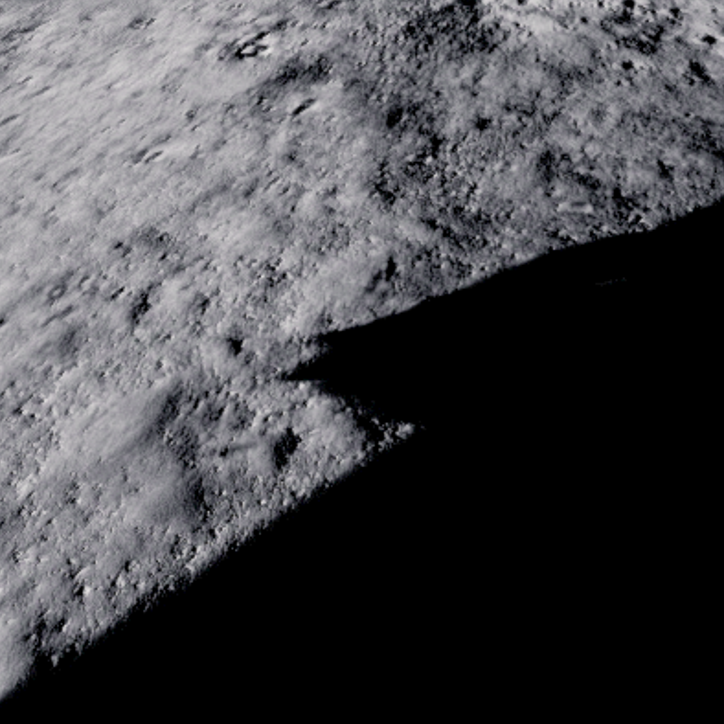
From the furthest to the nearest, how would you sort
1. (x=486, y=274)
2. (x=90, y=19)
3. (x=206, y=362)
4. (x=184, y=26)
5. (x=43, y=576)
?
(x=90, y=19)
(x=184, y=26)
(x=486, y=274)
(x=206, y=362)
(x=43, y=576)

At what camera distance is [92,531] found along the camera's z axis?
6.47m

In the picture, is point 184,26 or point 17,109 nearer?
point 17,109

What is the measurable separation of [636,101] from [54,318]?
12170 millimetres

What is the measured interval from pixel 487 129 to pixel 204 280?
6916 mm

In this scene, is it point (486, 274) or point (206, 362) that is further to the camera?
point (486, 274)

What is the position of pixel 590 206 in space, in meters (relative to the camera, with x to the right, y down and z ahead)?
(3.77, -2.54, 10.00)

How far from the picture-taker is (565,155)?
1152cm

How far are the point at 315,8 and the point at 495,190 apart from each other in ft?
43.0

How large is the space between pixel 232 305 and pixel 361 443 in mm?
3743

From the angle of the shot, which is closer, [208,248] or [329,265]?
[329,265]

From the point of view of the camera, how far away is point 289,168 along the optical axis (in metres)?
12.5

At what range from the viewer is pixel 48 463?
7374 mm

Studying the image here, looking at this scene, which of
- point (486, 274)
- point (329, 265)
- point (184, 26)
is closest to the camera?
point (486, 274)

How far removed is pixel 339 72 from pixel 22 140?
8291 mm

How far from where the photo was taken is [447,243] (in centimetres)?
992

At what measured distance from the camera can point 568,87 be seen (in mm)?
13721

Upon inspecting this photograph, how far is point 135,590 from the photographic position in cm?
580

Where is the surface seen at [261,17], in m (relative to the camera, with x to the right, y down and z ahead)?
(-3.32, -11.29, 19.96)

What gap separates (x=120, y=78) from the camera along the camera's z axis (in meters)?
17.4

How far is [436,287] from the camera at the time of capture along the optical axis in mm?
9022

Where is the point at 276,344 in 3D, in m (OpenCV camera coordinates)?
(-1.26, -0.24, 8.60)

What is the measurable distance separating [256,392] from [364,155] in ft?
22.5
